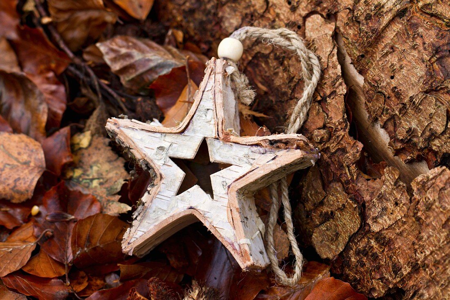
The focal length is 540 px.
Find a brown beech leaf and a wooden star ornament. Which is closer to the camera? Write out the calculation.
Brown beech leaf: at (43, 69), depth: about 28.6 cm
Wooden star ornament: at (225, 182), depth: about 20.3 cm
Compare the depths: 20.3 < 28.6
Answer: wooden star ornament
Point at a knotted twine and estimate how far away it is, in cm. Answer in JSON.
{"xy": [291, 128], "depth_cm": 22.2}
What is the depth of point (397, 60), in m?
0.206
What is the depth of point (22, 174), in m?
0.249
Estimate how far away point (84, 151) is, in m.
0.266
